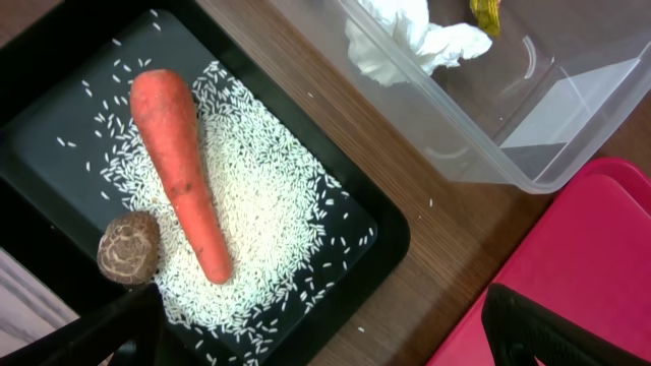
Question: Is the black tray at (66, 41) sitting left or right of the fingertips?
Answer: left

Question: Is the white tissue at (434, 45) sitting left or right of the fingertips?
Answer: right

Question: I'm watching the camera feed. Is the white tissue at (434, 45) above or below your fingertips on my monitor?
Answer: above

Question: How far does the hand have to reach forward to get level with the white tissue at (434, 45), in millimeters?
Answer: about 189 mm

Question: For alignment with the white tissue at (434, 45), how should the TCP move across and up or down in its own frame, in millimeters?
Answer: right: 79 mm, up: 58 mm

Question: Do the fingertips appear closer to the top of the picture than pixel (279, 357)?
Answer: yes

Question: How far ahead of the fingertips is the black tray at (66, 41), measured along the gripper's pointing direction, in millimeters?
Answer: about 169 mm

